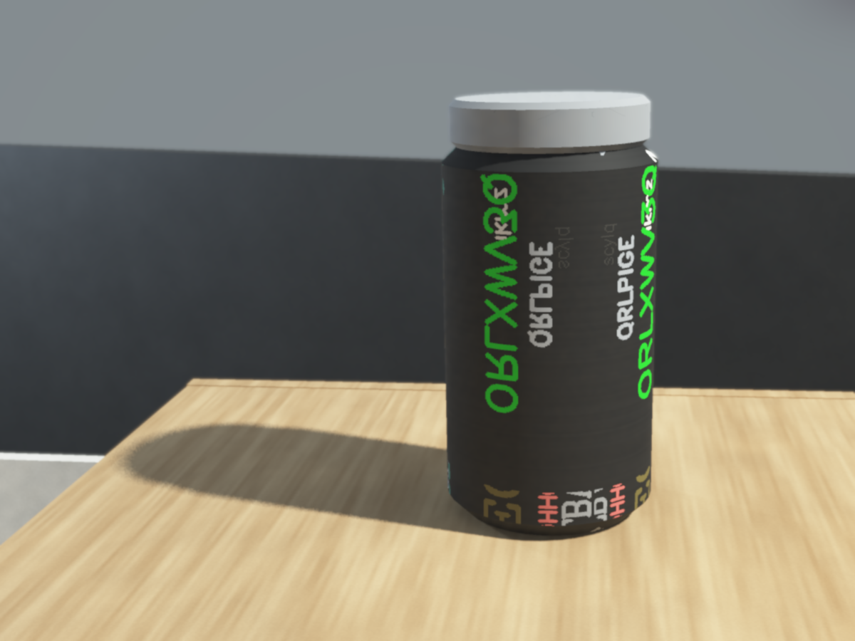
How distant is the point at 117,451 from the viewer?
0.471 m

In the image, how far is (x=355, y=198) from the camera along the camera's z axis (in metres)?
0.967

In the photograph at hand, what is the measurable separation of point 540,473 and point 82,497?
0.549ft

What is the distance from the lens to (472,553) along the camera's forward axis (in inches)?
14.62

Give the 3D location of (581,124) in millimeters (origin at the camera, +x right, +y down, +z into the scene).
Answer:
(45, -57, 349)

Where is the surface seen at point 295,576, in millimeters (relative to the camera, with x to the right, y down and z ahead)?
(-40, 77, 358)

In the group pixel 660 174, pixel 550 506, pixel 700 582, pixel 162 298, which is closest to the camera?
pixel 700 582

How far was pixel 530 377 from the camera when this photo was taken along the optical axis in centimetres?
36.5

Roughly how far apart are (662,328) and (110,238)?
21.06 inches

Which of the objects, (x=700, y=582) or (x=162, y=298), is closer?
(x=700, y=582)

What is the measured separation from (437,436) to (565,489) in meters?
0.114

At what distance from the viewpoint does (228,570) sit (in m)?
0.363

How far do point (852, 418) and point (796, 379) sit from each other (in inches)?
13.46

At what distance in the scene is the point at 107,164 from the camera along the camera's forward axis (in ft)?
3.585

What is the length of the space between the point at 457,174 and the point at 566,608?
5.25 inches

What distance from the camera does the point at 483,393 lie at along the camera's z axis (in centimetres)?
37.4

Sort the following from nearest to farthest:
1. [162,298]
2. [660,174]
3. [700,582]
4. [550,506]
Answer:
[700,582] → [550,506] → [660,174] → [162,298]

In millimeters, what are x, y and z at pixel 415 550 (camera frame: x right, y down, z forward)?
(-4, 72, 374)

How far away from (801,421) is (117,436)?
82.0 centimetres

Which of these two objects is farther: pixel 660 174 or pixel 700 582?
pixel 660 174

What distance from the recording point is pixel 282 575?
35.9cm

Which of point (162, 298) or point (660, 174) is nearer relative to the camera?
point (660, 174)

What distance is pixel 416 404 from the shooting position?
1.710 feet
